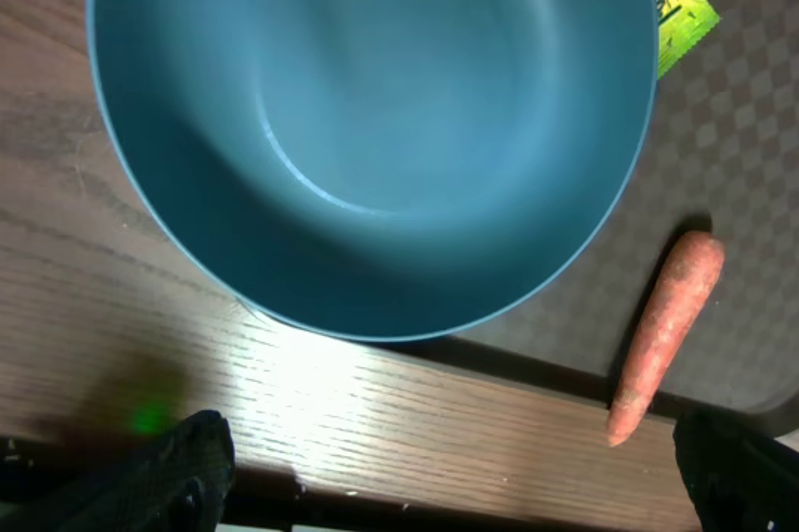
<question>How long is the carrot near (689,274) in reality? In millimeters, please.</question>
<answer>Probably 125 millimeters.</answer>
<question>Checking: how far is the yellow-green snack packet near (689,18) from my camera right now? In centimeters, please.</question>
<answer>It's 22.7 centimeters away.</answer>
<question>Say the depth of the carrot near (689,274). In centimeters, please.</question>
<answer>That's 26.1 centimeters.</answer>
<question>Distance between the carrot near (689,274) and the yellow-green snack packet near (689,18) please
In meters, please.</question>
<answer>roughly 0.128 meters</answer>
